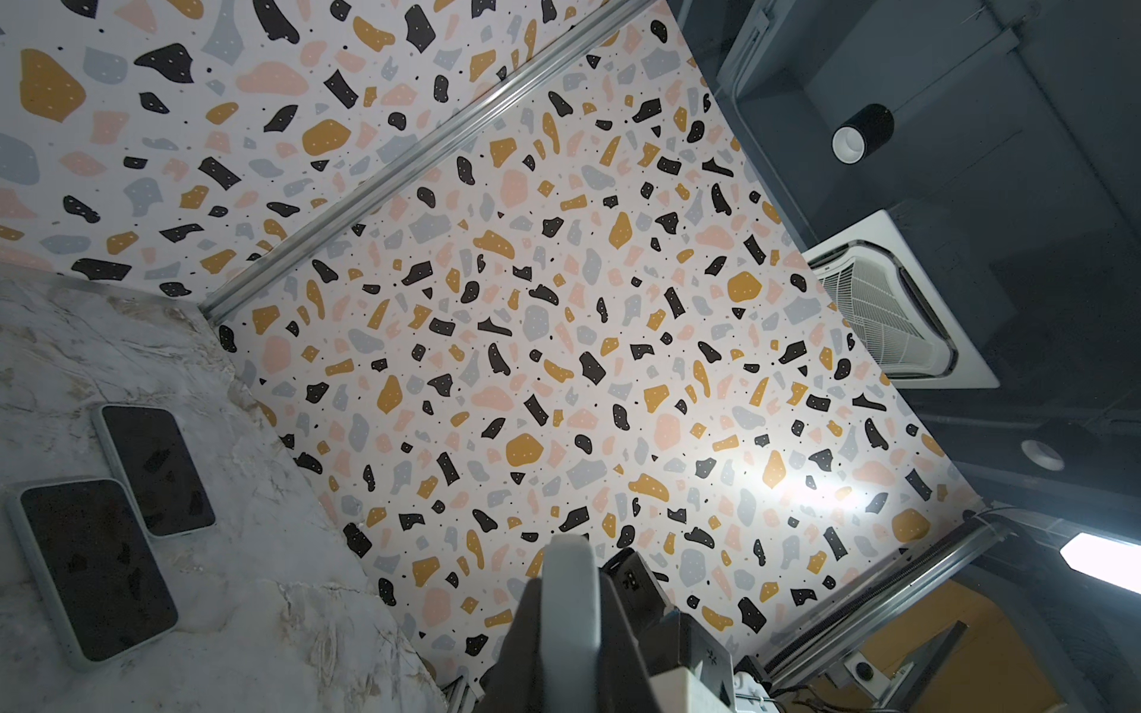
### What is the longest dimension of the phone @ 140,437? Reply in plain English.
It's 14.9 cm long.

